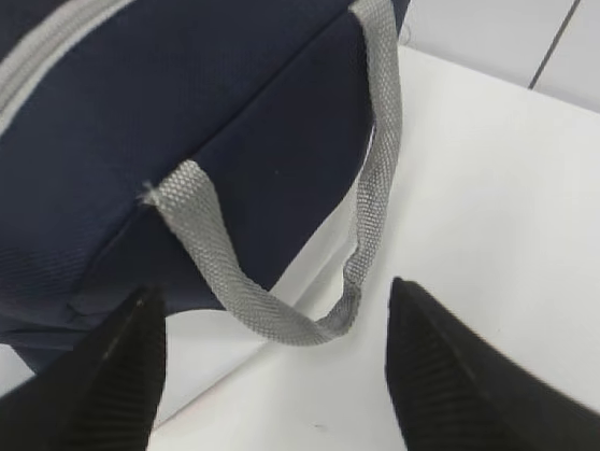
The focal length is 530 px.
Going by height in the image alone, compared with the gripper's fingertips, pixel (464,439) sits lower.
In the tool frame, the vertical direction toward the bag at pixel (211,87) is up.
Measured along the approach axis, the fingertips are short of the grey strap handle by 4.0 cm.
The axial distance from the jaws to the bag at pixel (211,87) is 6.6 cm.
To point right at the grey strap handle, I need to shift 2.5 cm to the left and 1.4 cm up.
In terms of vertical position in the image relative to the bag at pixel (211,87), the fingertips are further down.
